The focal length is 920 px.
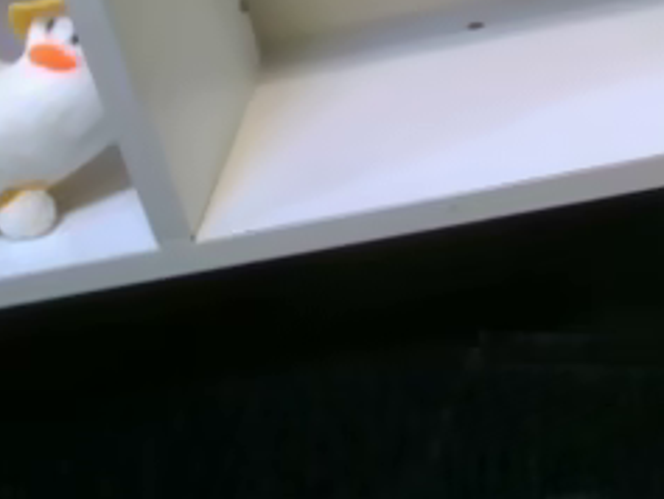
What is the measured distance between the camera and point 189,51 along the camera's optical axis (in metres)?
0.356

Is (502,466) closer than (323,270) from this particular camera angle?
Yes

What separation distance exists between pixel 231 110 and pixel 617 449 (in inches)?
8.21

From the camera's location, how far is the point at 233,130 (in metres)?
0.396

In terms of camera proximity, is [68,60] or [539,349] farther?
[539,349]

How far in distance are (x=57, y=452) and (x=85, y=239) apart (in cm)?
10.0

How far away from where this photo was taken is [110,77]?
0.969ft

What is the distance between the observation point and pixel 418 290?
419 mm

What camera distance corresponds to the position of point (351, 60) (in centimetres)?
44.0

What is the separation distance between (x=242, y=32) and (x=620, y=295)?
21.8 cm

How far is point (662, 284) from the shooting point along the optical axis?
0.376 meters

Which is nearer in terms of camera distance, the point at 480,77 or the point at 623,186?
the point at 623,186

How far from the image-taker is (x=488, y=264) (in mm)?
419

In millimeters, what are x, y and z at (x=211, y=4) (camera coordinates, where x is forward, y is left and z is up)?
(399, 52, 107)

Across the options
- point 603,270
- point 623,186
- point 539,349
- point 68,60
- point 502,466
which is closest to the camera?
point 623,186

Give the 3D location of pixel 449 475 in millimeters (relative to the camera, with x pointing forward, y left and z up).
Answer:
(327, -42, -79)

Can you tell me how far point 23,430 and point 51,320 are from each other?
0.261 feet

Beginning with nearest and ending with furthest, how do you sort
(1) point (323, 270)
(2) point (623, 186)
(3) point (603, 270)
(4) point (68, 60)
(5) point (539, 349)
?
(2) point (623, 186) < (4) point (68, 60) < (5) point (539, 349) < (3) point (603, 270) < (1) point (323, 270)

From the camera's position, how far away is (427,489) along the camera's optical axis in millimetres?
325

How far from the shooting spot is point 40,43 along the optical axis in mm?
351

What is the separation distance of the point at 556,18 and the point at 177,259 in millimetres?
217

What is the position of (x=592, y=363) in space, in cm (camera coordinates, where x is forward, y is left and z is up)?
(35.2, -10.1, -4.4)
